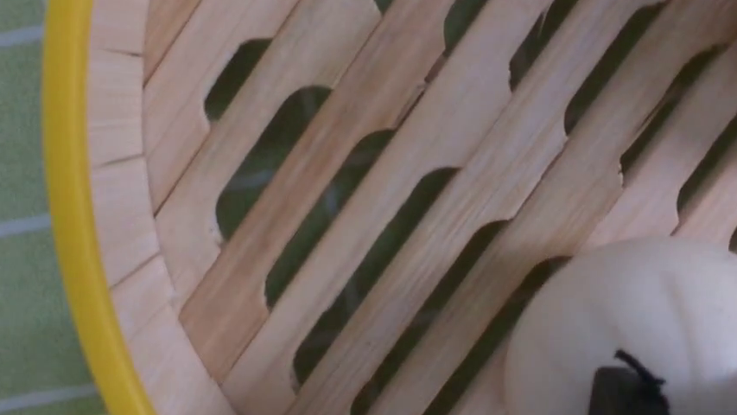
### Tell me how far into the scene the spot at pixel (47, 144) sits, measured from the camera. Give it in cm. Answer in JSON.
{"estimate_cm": 11.0}

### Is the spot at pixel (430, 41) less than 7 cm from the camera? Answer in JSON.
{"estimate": false}

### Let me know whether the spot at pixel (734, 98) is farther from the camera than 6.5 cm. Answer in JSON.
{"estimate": true}

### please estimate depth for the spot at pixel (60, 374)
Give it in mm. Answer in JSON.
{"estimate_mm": 180}

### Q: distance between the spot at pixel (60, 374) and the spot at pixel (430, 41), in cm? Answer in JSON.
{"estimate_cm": 11.3}

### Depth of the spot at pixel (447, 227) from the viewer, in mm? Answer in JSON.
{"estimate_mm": 148}

